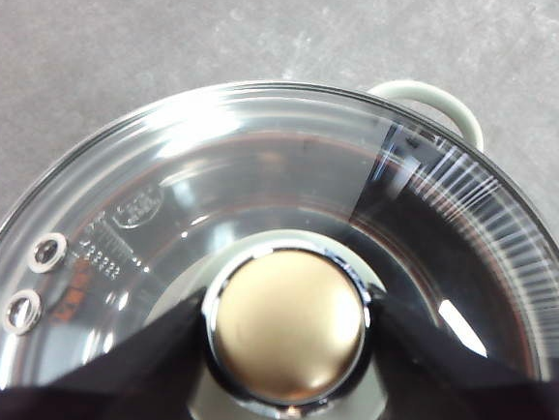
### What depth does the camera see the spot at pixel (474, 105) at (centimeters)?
38.1 cm

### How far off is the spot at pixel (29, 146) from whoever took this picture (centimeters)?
36.1 cm

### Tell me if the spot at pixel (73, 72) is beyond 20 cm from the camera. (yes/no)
yes

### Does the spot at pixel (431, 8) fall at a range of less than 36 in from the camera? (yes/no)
yes

